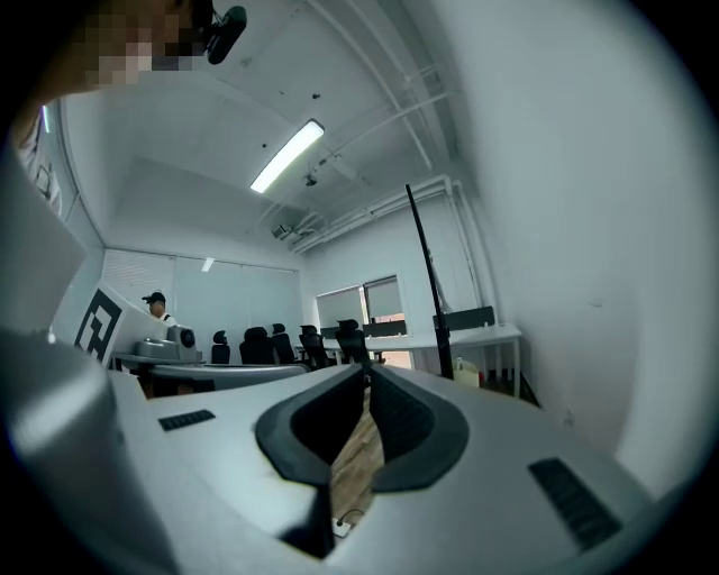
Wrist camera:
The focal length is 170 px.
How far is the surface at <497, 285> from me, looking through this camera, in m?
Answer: 1.988 m
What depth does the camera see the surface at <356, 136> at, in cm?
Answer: 148.5 cm
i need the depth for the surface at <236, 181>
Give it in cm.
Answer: 242.8 cm
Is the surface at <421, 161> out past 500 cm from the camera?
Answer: no
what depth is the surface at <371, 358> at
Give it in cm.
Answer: 257.7 cm
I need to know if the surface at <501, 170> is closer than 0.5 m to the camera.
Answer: no
